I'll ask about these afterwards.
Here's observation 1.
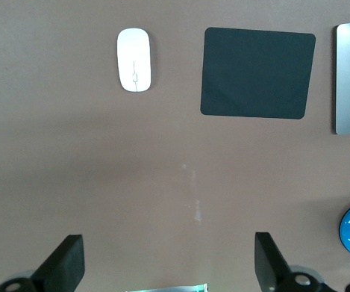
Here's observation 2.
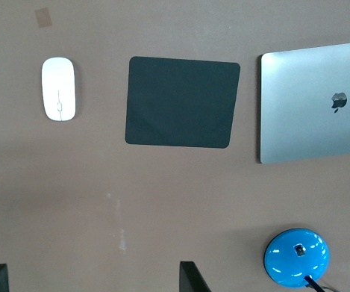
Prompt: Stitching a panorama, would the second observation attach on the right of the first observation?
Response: yes

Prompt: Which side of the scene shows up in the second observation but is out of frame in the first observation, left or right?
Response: right

